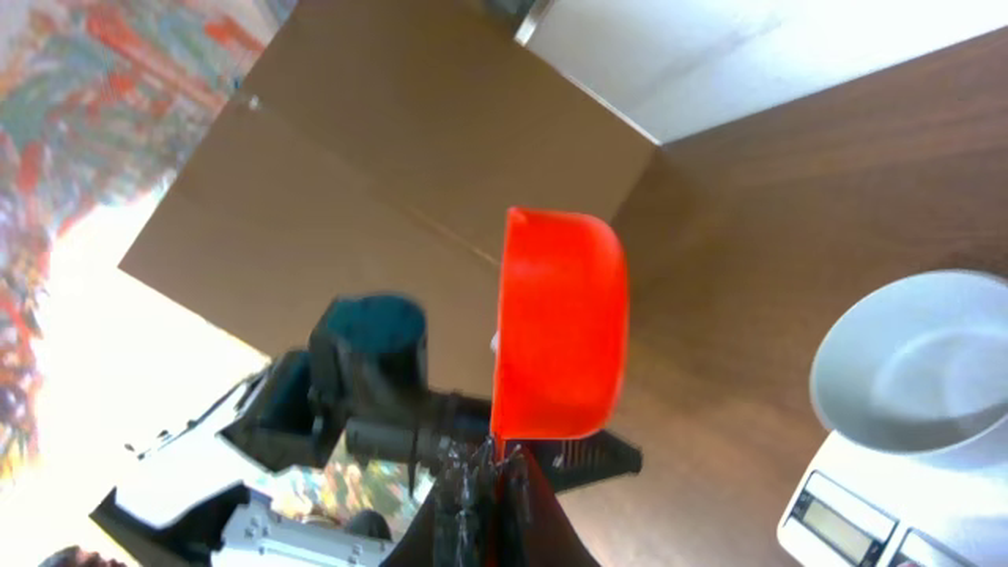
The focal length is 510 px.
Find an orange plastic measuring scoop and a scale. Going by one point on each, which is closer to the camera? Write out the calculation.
Orange plastic measuring scoop: at (561, 309), depth: about 9.6 cm
Scale: at (887, 511), depth: about 31.5 cm
Compare the depths: 9.6 < 31.5
Answer: orange plastic measuring scoop
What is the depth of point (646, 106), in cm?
96.3
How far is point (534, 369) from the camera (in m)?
0.096
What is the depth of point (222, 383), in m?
1.851
